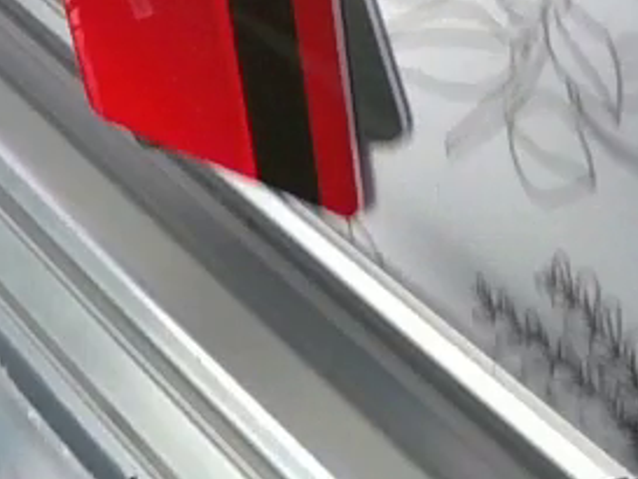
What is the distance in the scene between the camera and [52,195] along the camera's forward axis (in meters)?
0.161

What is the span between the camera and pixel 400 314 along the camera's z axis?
0.369ft

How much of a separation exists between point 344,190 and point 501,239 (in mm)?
21

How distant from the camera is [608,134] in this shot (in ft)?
0.258

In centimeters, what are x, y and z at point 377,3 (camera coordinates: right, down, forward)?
(0.5, -2.2, 9.1)

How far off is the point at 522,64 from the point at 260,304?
6.5 cm

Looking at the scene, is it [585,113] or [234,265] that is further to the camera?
[234,265]

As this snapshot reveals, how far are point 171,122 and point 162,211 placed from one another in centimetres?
2.3

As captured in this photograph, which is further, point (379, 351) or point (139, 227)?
point (139, 227)

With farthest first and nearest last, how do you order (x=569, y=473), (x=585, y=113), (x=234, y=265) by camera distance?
(x=234, y=265), (x=569, y=473), (x=585, y=113)

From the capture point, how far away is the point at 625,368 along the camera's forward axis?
0.089m

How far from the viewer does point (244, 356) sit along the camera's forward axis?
13.9 cm

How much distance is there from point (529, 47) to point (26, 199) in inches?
4.34

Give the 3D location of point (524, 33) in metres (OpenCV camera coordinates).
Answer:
(0.017, -0.017, 0.080)

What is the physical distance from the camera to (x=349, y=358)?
12.7 centimetres

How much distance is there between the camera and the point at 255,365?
0.450 feet

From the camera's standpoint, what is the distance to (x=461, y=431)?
0.114 metres

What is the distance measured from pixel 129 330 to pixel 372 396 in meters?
0.053

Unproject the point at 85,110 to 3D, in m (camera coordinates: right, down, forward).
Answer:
(-0.037, -0.020, 0.158)

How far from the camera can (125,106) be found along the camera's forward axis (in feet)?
0.445

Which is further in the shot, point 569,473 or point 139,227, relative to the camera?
point 139,227

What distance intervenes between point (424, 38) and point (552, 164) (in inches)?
0.64

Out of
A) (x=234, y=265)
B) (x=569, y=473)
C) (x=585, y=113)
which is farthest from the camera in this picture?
(x=234, y=265)
